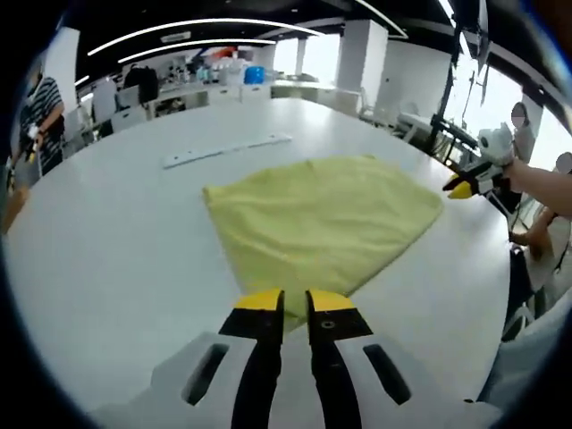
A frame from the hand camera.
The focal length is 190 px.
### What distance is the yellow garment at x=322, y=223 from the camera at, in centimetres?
Roughly 21 centimetres

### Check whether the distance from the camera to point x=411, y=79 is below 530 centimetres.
Yes

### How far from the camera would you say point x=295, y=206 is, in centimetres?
Roughly 23 centimetres

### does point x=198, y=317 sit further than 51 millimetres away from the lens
Yes

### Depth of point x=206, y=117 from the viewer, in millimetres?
Roughly 577 millimetres

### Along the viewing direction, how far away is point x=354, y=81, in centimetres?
Roughly 310 centimetres

